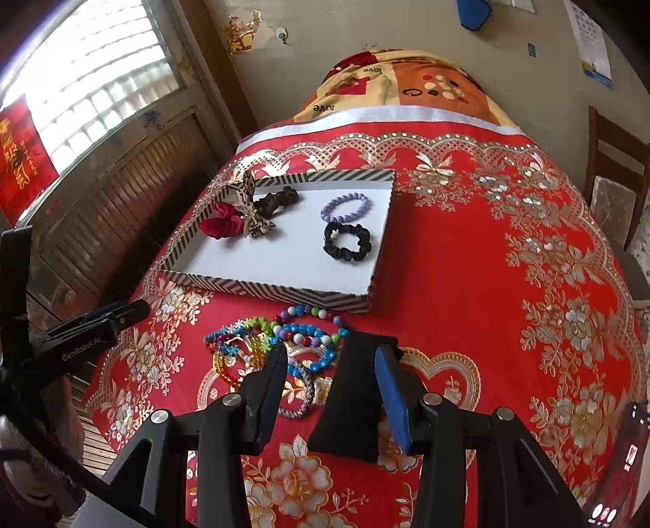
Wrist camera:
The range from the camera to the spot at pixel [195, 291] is 33.9 cm.
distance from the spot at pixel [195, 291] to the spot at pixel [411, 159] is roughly 43.2 cm
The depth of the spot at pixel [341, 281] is 28.1 cm.
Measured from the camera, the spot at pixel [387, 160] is 41.3 cm away.
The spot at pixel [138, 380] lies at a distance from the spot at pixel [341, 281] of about 32.3 cm.
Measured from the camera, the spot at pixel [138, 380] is 27.0 cm away.
